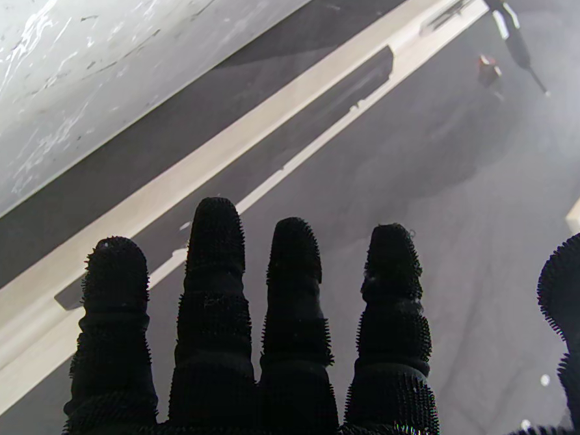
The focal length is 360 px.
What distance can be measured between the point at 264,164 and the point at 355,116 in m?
0.167

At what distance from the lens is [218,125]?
0.466m

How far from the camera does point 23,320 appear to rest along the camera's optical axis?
1.185ft

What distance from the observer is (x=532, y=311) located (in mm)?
633

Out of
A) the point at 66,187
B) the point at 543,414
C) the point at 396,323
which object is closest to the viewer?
the point at 396,323

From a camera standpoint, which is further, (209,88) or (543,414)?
(543,414)

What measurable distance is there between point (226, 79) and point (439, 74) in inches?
14.52

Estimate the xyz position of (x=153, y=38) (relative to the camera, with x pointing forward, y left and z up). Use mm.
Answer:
(301, 115, 150)

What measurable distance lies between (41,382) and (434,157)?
612 mm

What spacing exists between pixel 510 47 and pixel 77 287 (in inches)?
32.19

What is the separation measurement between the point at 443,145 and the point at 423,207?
114 mm

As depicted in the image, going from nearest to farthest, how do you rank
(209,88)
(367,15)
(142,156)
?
(142,156) < (209,88) < (367,15)

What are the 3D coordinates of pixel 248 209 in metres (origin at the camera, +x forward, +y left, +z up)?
(0.471, 0.055, 0.011)

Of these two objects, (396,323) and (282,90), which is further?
(282,90)

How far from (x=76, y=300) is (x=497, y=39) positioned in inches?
31.48

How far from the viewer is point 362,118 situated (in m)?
0.549

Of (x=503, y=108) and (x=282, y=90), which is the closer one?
(x=282, y=90)

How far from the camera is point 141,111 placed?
1.360 feet

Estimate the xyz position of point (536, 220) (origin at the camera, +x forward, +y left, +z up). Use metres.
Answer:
(0.659, -0.457, -0.005)

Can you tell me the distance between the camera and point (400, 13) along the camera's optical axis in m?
0.591

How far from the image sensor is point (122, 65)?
0.301m

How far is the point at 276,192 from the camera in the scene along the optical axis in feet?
1.601

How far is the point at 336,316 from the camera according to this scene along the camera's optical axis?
502 millimetres
